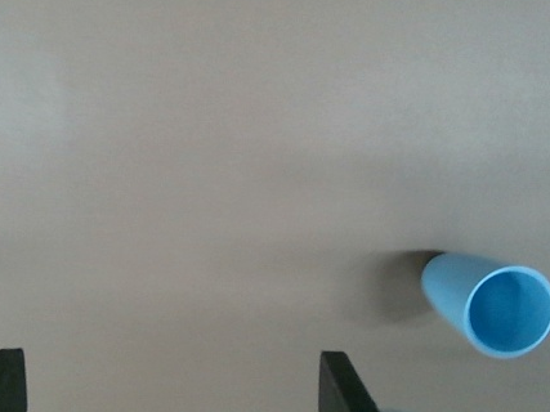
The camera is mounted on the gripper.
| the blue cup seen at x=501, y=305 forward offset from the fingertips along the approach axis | 30.1cm. |
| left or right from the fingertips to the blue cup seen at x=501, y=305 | Right. |
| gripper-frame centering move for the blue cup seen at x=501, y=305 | 29.3cm right and 7.2cm down. |
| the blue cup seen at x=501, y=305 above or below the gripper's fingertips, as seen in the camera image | Above. |
